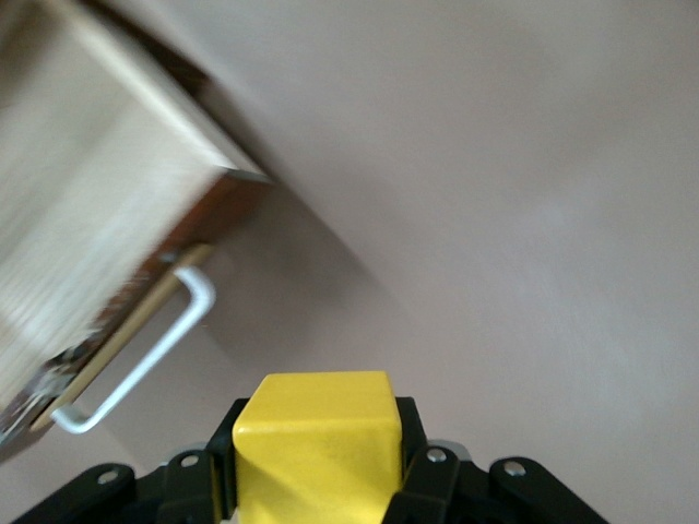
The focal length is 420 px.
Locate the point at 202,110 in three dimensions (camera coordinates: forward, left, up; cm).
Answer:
(44.0, 15.7, 16.0)

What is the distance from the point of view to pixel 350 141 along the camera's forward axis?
415 mm

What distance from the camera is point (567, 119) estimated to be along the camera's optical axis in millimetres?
379

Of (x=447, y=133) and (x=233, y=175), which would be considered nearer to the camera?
(x=233, y=175)

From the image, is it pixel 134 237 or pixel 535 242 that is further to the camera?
pixel 535 242

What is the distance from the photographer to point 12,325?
355mm

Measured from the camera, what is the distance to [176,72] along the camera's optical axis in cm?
39.9

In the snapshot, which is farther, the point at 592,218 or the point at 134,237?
the point at 592,218

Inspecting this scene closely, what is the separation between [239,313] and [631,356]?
38.1 centimetres

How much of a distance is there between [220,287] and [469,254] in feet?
0.85

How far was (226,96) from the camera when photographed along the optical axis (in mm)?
434

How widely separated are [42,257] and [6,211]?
0.159 ft

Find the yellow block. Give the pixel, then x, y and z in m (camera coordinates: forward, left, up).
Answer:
[316, 448], at (0.121, 0.010, -0.053)

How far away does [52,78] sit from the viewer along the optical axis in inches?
12.82

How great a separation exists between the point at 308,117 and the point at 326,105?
0.069 ft

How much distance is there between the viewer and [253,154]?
433 mm

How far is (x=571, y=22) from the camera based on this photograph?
0.37m

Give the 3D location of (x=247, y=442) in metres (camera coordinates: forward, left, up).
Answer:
(0.122, 0.030, -0.052)
